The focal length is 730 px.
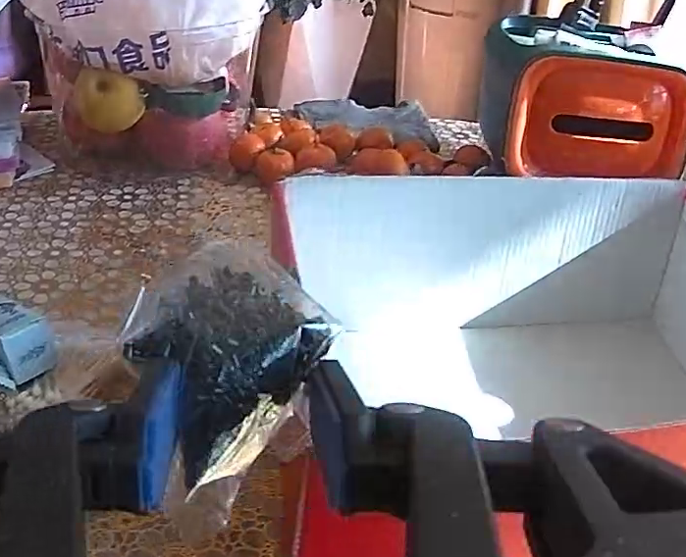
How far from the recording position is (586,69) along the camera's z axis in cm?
58.7

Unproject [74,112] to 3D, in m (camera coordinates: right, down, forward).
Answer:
(-0.246, -0.151, 0.626)

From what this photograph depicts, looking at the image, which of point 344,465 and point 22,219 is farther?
point 22,219

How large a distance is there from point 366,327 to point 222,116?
27.9cm

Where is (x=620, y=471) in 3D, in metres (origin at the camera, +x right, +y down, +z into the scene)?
(0.035, 0.024, 0.084)

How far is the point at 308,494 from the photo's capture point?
26.0 cm

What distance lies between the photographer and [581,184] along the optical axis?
442 mm

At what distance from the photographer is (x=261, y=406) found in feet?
0.440

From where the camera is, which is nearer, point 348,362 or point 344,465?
point 344,465

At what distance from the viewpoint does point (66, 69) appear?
0.607m

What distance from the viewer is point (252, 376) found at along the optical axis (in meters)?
0.135

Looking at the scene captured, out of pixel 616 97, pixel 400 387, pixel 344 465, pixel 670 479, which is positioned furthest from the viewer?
pixel 616 97

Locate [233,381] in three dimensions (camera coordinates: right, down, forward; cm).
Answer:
(-2.0, 1.9, 13.5)

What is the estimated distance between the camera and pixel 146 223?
577 mm

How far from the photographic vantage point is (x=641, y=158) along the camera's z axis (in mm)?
627

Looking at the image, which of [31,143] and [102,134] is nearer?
[102,134]

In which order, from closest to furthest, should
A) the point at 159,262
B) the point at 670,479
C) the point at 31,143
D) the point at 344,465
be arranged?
the point at 670,479
the point at 344,465
the point at 159,262
the point at 31,143

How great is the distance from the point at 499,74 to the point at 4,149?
17.71 inches

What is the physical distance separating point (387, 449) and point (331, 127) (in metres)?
0.618

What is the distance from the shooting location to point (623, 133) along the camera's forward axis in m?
0.617

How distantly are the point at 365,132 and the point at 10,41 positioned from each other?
1.365 m

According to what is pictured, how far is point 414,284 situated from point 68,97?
386 mm

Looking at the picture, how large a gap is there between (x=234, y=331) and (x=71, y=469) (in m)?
0.066
